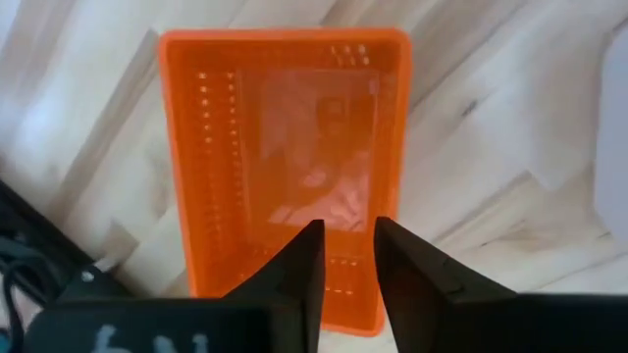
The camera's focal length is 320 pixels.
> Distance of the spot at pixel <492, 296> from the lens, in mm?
~57 millimetres
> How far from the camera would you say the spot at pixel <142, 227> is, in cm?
~28.7 centimetres
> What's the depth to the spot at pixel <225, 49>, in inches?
~6.2 inches
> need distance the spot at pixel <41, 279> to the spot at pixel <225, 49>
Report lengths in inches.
~11.9 inches
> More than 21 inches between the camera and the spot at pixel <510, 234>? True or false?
False
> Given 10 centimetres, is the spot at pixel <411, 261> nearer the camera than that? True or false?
True
